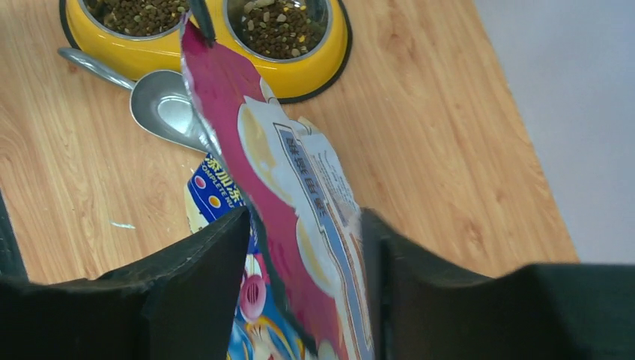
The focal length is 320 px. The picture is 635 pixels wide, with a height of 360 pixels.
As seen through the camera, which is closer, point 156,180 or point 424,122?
point 156,180

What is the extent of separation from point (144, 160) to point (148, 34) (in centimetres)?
16.1

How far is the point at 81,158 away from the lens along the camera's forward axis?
395 mm

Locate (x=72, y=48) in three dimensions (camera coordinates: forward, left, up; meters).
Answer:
(0.368, 0.280, 0.150)

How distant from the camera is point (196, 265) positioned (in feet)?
0.284

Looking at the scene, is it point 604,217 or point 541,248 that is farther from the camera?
point 541,248

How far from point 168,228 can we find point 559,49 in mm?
557

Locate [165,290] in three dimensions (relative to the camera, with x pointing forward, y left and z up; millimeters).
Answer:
(70, 32, -25)

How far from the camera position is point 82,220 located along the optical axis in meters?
0.387

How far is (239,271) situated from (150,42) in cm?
36.1

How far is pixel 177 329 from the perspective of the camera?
0.246 feet

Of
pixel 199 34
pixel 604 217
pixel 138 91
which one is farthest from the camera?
pixel 604 217

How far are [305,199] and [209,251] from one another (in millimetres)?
79

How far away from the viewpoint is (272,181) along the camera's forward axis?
151 mm

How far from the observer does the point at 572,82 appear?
41.5 centimetres

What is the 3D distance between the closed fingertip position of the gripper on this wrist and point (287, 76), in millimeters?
303

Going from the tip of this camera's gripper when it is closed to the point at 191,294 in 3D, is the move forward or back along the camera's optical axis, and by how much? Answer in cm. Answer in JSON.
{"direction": "back", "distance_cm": 6.7}

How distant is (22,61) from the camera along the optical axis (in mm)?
397

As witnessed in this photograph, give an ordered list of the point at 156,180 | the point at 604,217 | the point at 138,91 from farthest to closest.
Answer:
the point at 604,217, the point at 156,180, the point at 138,91

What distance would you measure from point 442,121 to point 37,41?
1.822 ft

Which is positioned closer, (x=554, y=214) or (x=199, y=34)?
(x=199, y=34)

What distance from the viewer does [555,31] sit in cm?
41.4

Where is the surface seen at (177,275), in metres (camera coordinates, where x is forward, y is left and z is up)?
(0.076, 0.033, -0.023)

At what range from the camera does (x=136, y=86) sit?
37.6 cm

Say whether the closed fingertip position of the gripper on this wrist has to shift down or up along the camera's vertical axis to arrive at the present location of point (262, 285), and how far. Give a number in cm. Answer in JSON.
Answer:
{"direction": "down", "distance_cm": 5.6}

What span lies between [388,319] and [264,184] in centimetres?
8.0

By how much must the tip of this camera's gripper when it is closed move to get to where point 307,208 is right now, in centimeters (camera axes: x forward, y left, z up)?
(1.8, -0.2, 0.2)
